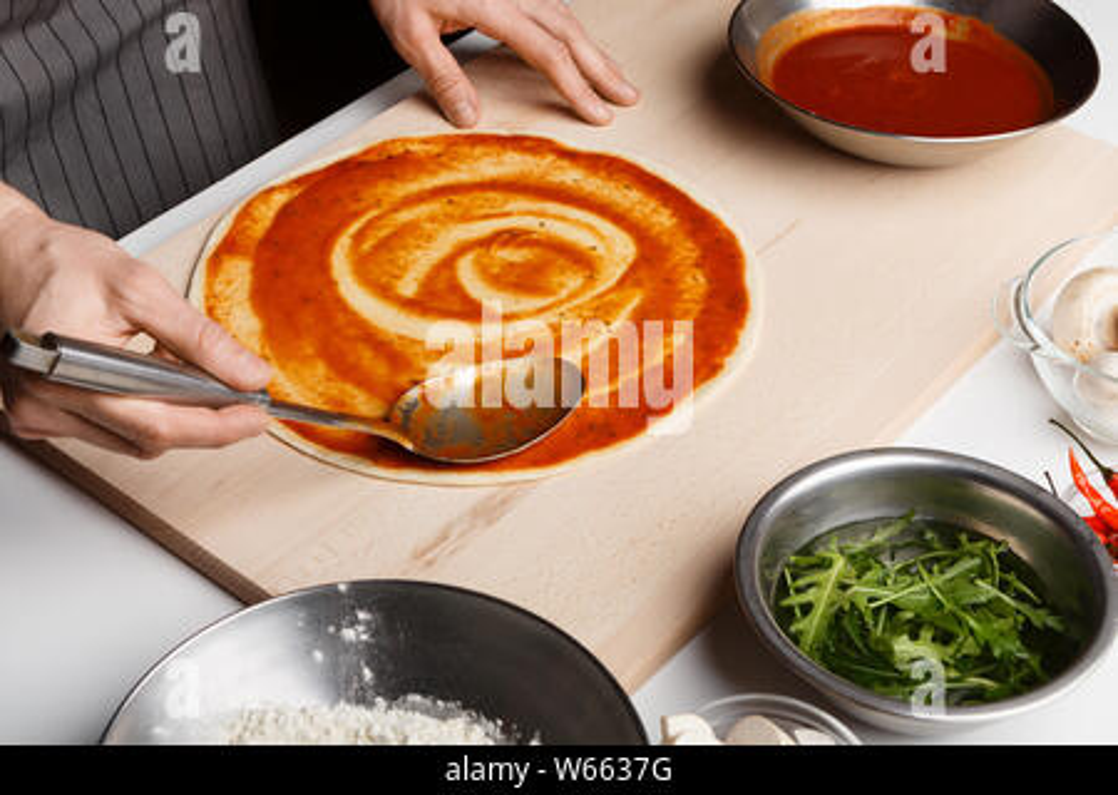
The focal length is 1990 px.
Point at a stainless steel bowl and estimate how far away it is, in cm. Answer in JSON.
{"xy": [381, 662], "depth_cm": 86.8}
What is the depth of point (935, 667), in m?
0.854
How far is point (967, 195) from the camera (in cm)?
116.9
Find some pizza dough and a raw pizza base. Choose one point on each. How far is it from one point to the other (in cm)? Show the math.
Pizza dough: pixel (480, 289), depth ~ 109.7 cm
Raw pizza base: pixel (505, 475), depth ~ 98.8 cm
Gap in the image plane ~ 10.0 cm
Depth gap = 109.7 - 98.8 = 10.9 cm
Total distance = sqrt(gap in the image plane**2 + depth gap**2) = sqrt(10.0**2 + 10.9**2) = 14.8 cm
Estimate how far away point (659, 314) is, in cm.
108.1
